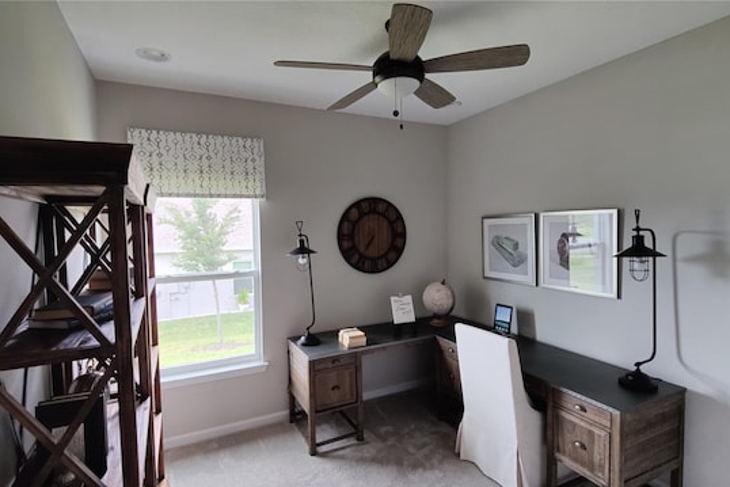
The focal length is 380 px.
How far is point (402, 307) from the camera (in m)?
3.396
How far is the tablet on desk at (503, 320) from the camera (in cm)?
314.3
